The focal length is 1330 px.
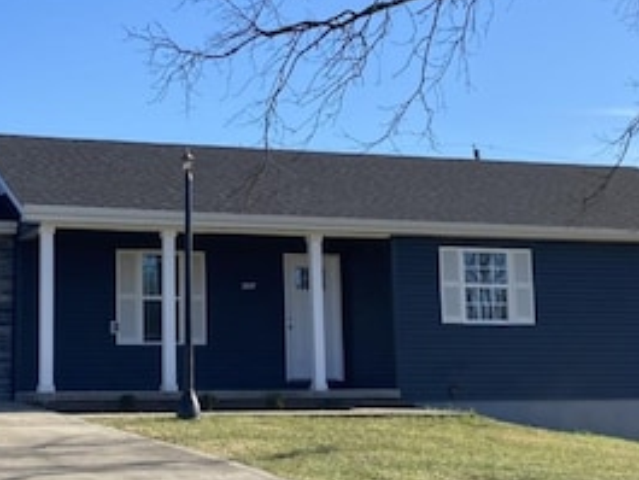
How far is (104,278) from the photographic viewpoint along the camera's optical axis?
803 inches

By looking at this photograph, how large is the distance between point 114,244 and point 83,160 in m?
2.05

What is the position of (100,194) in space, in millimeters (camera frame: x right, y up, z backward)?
(-3235, 666, -19430)

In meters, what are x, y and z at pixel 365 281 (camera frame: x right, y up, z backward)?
(0.73, -0.66, -22.05)

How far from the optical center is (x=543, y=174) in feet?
84.5

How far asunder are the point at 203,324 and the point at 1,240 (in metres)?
3.52

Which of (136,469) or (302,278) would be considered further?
(302,278)

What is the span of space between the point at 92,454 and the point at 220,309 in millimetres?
8585

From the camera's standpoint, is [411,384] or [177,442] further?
[411,384]

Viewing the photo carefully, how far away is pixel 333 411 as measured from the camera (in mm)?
18754

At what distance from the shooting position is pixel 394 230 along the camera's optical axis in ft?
68.1

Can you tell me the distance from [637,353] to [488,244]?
3229mm

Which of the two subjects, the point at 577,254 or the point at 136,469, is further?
the point at 577,254

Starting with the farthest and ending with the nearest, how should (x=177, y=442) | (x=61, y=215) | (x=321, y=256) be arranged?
(x=321, y=256) > (x=61, y=215) > (x=177, y=442)

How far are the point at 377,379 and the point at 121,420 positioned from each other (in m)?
6.39

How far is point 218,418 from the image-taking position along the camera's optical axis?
1666 cm

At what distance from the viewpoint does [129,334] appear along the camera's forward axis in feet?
67.4

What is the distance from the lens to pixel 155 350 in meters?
20.6

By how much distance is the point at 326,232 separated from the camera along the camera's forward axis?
67.1 ft

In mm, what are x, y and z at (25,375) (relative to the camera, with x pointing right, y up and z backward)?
(-4367, -2020, -19590)

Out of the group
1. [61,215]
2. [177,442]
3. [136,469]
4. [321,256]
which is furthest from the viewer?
[321,256]

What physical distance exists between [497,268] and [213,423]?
24.4 ft

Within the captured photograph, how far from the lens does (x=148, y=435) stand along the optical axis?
14.5 meters
